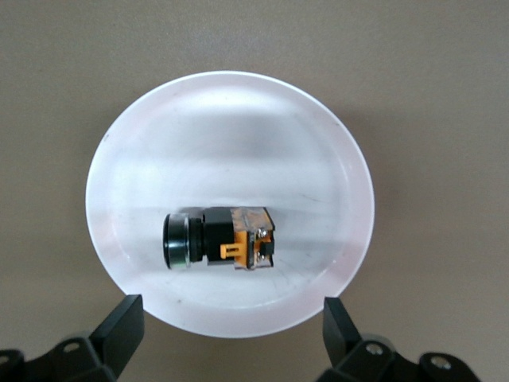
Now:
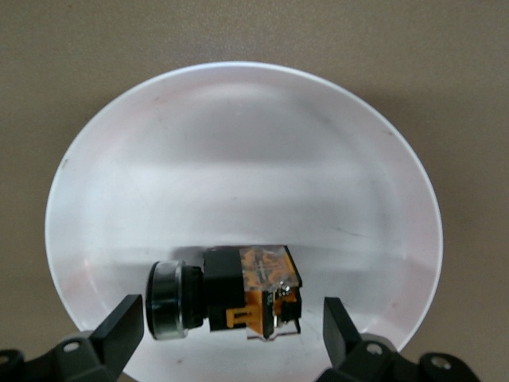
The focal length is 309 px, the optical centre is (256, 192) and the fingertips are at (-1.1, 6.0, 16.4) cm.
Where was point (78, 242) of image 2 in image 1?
[108, 201]
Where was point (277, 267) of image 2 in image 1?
[257, 218]
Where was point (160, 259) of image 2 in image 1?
[171, 213]
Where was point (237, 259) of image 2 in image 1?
[228, 213]
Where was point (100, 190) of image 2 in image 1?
[127, 161]
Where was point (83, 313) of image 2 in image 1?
[109, 258]
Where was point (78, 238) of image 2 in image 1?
[108, 198]
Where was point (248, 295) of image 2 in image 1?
[236, 235]
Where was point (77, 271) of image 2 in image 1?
[106, 224]
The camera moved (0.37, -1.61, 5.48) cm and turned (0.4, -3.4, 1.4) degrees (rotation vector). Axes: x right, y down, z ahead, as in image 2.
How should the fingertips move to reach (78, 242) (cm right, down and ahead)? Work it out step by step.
Match in image 1: (108, 201)
Lens distortion: small
With the camera's turn undone = (108, 201) rotated by (-0.4, 3.4, -1.4) degrees = (130, 206)
Parallax in x = 130 - 78 = 52 px
Pixels from centre = 130 - 256 = -126 px
Depth = (focal length × move right - pixels from centre × move ahead) / parallax = (309 × 0.37 - (-126) × 5.48) / 52 = (114.33 - (-690.48)) / 52 = 804.81 / 52 = 15.5 cm
Right of the camera = (x - centre x) × depth / focal length = (78 - 256) × 15.5 / 309 = -8.9 cm
Down from the camera = (y - centre y) × depth / focal length = (242 - 192) × 15.5 / 309 = 2.5 cm
From the fingertips = (right, down, depth) - fingertips = (-8.9, 2.5, 15.5) - (-1.1, 6.0, 16.4) = (-7.8, -3.5, -0.9) cm
Between the fingers? no
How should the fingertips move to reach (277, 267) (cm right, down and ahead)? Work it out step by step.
Match in image 1: (257, 218)
Lens distortion: small
With the camera's turn undone = (257, 218) rotated by (-0.4, 3.4, -1.4) degrees = (276, 220)
Parallax in y = 220 - 267 = -47 px
Pixels from centre = 220 - 192 = 28 px
Depth = (focal length × move down - pixels from centre × move ahead) / parallax = (309 × (-1.61) - 28 × 5.48) / (-47) = (-497.49 - 153.44) / (-47) = -650.93 / (-47) = 13.8 cm
Right of the camera = (x - centre x) × depth / focal length = (277 - 256) × 13.8 / 309 = 0.9 cm
Down from the camera = (y - centre y) × depth / focal length = (267 - 192) × 13.8 / 309 = 3.3 cm
From the fingertips = (right, down, depth) - fingertips = (0.9, 3.3, 13.8) - (-1.1, 6.0, 16.4) = (2.0, -2.7, -2.6) cm
Between the fingers? no
